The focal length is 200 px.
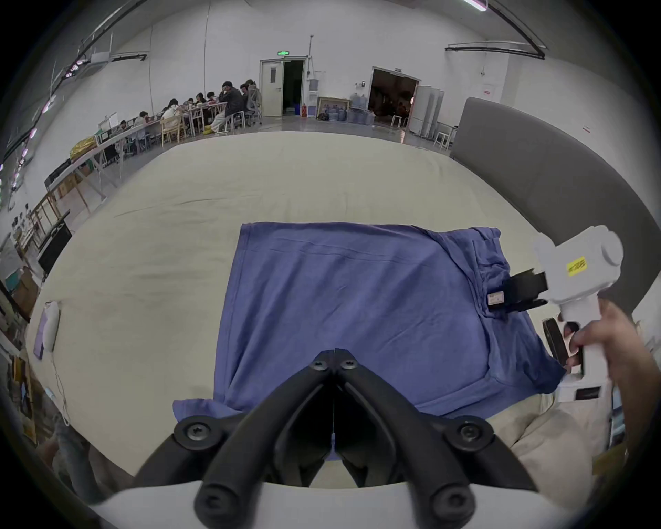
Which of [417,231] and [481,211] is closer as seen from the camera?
[417,231]

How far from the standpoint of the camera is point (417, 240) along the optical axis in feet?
1.166

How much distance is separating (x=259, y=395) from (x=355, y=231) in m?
0.296

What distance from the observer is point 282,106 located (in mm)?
4830

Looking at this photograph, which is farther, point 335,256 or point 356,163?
point 356,163

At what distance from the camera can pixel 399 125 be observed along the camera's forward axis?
18.171 feet

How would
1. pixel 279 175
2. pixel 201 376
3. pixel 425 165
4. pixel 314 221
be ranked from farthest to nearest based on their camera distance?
pixel 425 165 > pixel 279 175 > pixel 314 221 > pixel 201 376

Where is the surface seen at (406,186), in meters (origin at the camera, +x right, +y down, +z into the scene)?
(0.229, -0.237, 0.535)

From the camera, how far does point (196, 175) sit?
1.652 feet

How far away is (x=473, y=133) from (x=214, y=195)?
142.9 cm

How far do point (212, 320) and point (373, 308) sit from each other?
0.211 meters

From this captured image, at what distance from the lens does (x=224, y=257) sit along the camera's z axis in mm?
286

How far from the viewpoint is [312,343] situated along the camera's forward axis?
0.212 metres

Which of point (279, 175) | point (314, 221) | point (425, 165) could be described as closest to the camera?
point (314, 221)

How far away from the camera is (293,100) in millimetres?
4911

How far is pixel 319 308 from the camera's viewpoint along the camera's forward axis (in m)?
0.245

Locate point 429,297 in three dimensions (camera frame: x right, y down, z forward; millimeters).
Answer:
(150, 50, 272)

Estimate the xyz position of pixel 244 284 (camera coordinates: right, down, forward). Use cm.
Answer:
(-12.0, 2.7, 25.6)

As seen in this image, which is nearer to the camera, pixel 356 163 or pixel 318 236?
pixel 318 236

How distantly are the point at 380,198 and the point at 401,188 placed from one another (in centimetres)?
11.8

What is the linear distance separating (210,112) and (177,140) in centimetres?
106.0

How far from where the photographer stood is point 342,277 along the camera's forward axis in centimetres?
28.2

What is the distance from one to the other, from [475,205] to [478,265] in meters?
0.387
